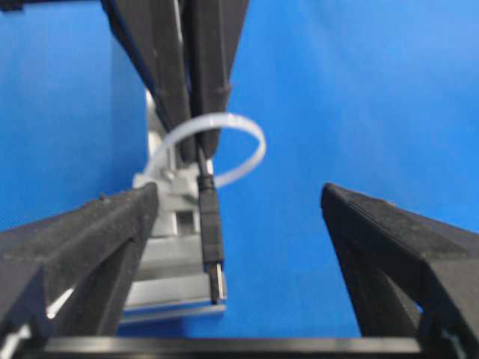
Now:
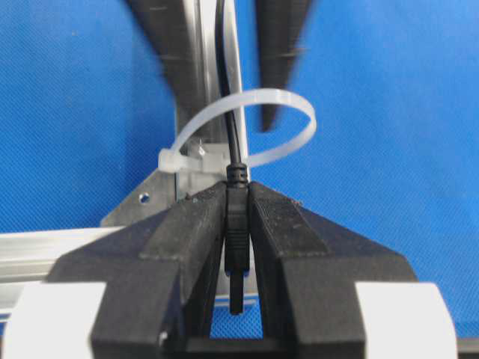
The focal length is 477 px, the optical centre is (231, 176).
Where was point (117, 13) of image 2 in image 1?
[100, 67]
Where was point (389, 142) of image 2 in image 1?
[341, 170]
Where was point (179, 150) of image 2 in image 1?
[150, 174]
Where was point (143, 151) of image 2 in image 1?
[122, 183]
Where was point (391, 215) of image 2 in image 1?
hidden
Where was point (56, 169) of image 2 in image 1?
[44, 200]
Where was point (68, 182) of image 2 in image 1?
[54, 211]
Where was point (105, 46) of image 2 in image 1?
[89, 95]
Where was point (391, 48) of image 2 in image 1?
[341, 90]
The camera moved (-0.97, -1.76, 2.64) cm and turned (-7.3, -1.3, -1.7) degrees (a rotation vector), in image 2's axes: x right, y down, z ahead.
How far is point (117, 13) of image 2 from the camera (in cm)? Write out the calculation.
Same point in image 1: (100, 67)
Lens distortion: small
Corrected for the turn = (100, 67) rotated by (7.3, 1.3, 1.7) degrees = (111, -2)
Disparity in y = -2 - 13 = -15 px
Pixels from centre = -2 - 176 = -178 px
Depth = (focal length * move down - pixels from centre * move ahead) / disparity = (477 * (-1.76) - (-178) * 2.64) / (-15) = (-839.52 - (-469.92)) / (-15) = -369.6 / (-15) = 24.6 cm
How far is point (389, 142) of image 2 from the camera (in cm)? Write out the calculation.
Same point in image 1: (341, 170)
Lens distortion: small
Corrected for the turn = (341, 170) rotated by (7.3, 1.3, 1.7) degrees = (355, 112)
Disparity in x = 355 - 389 = -34 px
Pixels from centre = 355 - 231 = 124 px
Depth = (focal length * move right - pixels from centre * move ahead) / disparity = (477 * (-0.97) - 124 * 2.64) / (-34) = (-462.69 - 327.36) / (-34) = -790.05 / (-34) = 23.2 cm
